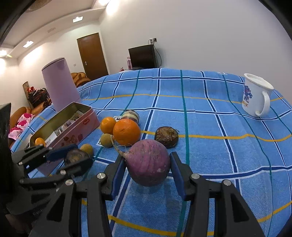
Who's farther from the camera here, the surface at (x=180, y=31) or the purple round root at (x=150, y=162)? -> the surface at (x=180, y=31)
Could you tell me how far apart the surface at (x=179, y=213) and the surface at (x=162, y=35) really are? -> 187.7 cm
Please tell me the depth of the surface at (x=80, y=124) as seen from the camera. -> 21.3 cm
